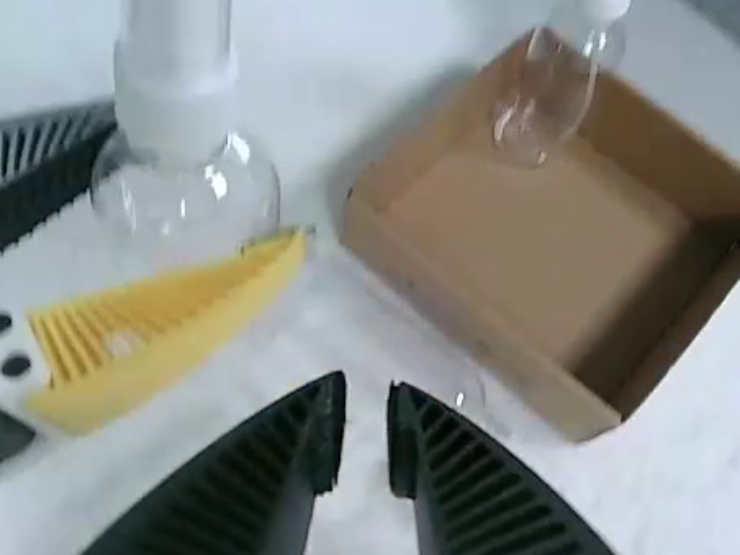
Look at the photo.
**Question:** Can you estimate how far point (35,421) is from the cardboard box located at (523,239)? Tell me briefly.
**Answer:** Roughly 28.8 cm in a straight line.

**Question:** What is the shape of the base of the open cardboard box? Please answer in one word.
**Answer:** Rectangular

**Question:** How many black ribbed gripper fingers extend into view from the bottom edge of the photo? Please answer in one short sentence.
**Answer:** Two black ribbed gripper fingers extend from the bottom edge.

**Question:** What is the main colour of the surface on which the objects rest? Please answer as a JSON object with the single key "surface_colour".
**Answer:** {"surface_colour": "white"}

